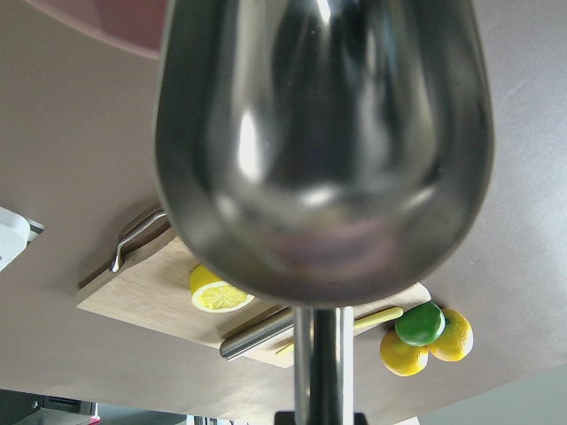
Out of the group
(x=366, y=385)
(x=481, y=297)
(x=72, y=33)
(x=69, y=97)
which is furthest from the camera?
(x=366, y=385)

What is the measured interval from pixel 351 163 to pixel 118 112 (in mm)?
188

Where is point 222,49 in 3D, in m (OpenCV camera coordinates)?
(-0.019, -0.051, 0.128)

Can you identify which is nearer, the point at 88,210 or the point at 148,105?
the point at 148,105

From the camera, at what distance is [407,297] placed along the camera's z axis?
0.50m

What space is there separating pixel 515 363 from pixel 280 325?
683 millimetres

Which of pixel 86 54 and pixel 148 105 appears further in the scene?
pixel 148 105

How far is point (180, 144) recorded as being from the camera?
12.8 cm

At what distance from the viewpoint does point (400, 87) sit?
0.444 feet

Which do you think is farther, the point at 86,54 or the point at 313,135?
the point at 86,54

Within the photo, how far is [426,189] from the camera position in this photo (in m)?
0.14

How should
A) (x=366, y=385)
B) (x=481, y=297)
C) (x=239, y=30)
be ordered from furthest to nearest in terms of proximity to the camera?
(x=366, y=385) > (x=481, y=297) > (x=239, y=30)

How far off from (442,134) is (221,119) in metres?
0.07

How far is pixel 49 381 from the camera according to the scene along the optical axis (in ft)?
1.75

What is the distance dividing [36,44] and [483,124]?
0.23 metres

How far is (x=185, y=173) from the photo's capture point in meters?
0.13

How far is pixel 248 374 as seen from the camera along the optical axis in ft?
2.11

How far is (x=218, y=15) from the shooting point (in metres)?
0.13

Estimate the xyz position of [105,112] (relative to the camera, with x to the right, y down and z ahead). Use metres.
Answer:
(-0.113, -0.063, 0.260)

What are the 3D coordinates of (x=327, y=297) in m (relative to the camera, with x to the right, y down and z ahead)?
(0.012, 0.024, 0.114)

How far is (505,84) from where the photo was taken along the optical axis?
29.9cm

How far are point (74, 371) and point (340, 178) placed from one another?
53.5 centimetres

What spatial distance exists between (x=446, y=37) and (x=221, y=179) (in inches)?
3.62
